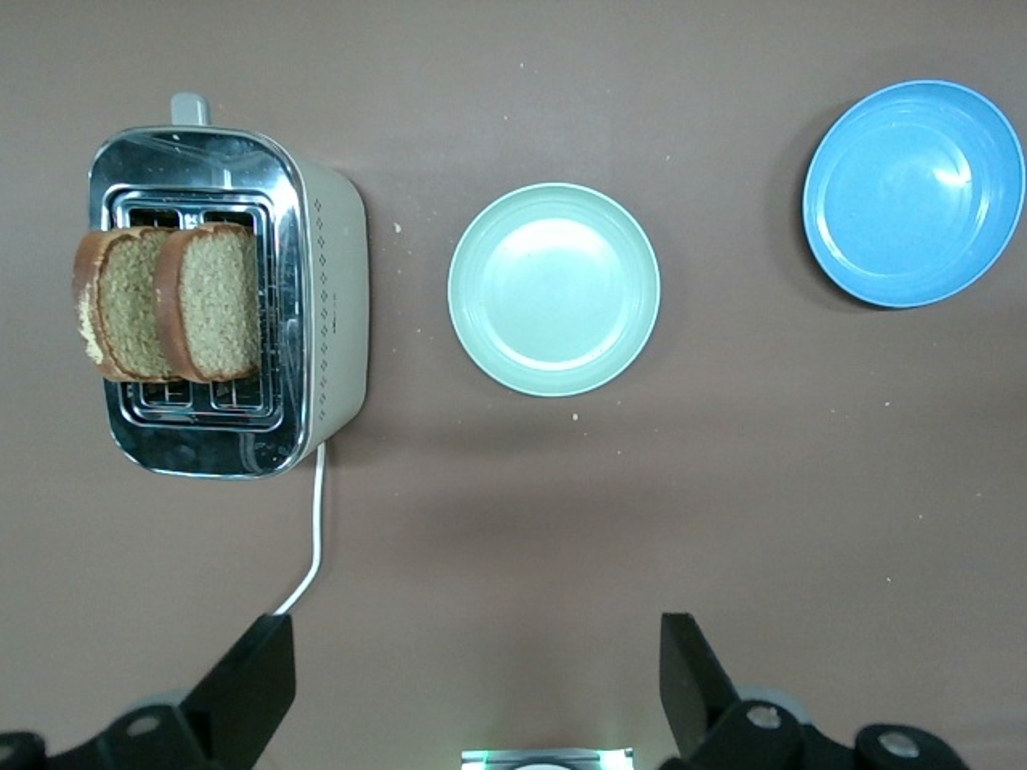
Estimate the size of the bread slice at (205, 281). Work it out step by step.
True size ≈ 10.2 cm
Edge pixels: (204, 225), (208, 380)
Size in pixels = √((208 - 204)² + (380 - 225)²) = 155 px
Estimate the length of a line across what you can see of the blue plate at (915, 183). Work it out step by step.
True size ≈ 19.8 cm
Edge pixels: (913, 82), (913, 305)
Size in pixels = 305 - 82 = 223 px
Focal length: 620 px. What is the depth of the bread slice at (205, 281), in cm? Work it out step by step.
Distance from the camera = focal length · true size / size in pixels = 620 · 10.2 / 155 = 40.8 cm
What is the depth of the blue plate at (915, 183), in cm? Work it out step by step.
Distance from the camera = focal length · true size / size in pixels = 620 · 19.8 / 223 = 55.0 cm
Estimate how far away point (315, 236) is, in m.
0.446
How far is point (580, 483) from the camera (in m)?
0.644
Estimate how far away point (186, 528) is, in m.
0.663
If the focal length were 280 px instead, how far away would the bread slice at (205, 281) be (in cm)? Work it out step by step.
Distance from the camera = focal length · true size / size in pixels = 280 · 10.2 / 155 = 18.4 cm
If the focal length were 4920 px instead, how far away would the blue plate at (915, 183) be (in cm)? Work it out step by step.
Distance from the camera = focal length · true size / size in pixels = 4920 · 19.8 / 223 = 436.8 cm
